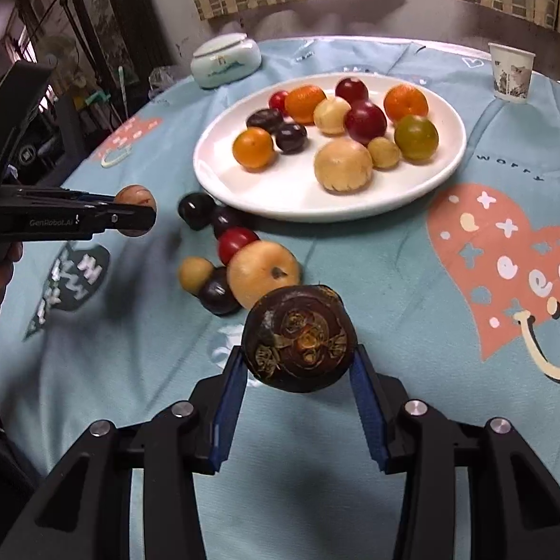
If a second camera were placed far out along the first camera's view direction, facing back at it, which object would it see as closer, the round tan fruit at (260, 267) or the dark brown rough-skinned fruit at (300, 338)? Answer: the round tan fruit
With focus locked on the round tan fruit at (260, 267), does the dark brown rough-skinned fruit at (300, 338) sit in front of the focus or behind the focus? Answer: in front of the focus
